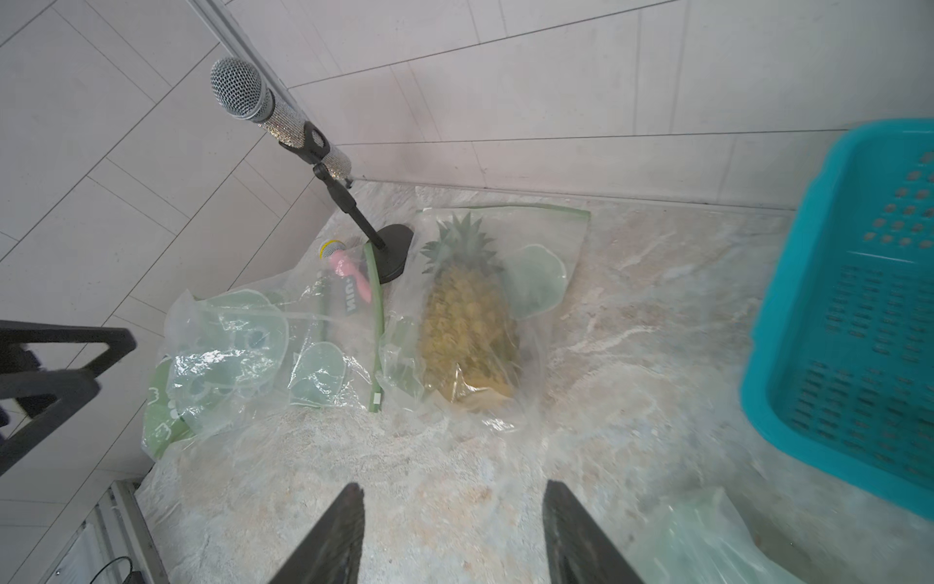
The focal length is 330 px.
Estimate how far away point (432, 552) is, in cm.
34.2
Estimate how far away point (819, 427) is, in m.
0.263
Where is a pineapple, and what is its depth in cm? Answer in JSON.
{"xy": [468, 349], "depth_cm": 30.9}
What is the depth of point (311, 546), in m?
0.069
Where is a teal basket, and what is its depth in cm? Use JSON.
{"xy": [838, 384], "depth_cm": 27.1}
